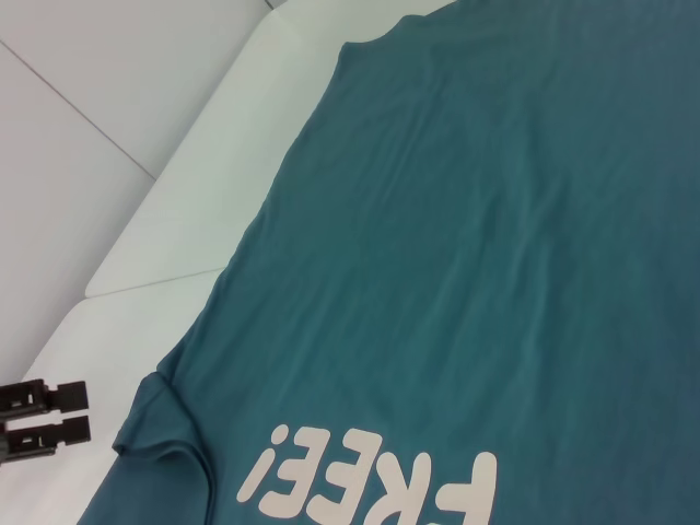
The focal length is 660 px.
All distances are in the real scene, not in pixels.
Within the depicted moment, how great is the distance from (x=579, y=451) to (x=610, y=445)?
0.013m

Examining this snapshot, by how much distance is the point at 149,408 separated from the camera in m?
0.516

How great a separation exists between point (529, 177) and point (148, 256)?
504 mm

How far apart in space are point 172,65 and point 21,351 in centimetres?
47.5

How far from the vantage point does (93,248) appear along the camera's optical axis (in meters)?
0.917

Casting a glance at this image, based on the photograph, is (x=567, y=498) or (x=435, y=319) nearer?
(x=567, y=498)

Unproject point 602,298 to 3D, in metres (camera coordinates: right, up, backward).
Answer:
(0.118, -0.016, -0.320)

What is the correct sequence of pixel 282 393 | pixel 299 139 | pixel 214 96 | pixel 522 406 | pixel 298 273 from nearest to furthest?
pixel 522 406 → pixel 282 393 → pixel 298 273 → pixel 299 139 → pixel 214 96

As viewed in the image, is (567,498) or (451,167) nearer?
(567,498)

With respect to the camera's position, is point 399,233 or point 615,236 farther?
point 399,233

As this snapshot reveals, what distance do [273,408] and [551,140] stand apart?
0.810 feet

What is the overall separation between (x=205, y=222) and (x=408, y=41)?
287 millimetres

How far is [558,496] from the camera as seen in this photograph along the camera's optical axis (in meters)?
0.272

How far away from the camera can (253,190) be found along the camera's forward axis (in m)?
0.694

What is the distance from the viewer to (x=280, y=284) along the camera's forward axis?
0.526 metres

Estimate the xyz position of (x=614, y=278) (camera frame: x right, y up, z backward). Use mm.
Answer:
(125, -6, -322)

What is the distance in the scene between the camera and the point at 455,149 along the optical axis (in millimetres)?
488

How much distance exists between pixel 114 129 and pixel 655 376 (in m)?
0.854

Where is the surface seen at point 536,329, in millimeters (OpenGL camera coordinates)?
(90, -32, -333)

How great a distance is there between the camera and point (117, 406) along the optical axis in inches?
22.81

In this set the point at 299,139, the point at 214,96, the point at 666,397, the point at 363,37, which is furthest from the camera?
the point at 214,96

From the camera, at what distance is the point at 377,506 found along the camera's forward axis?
0.327 meters

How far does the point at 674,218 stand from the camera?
0.323m
